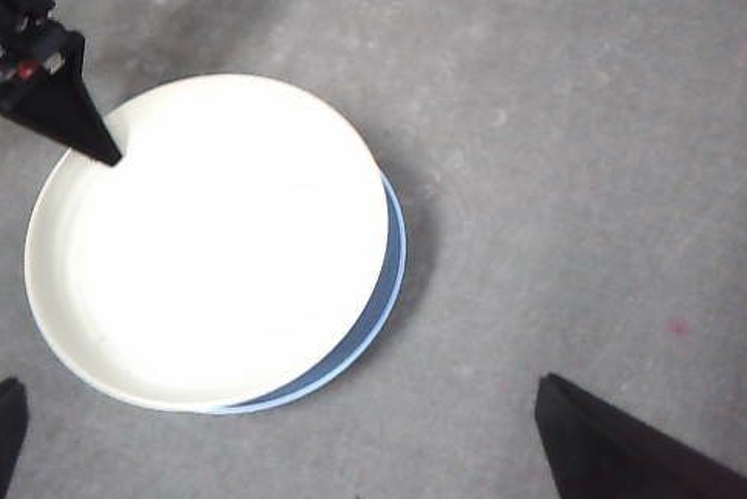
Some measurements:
[request] Across, is the white plate at column 198, row 271 bigger than 40cm?
[reply] No.
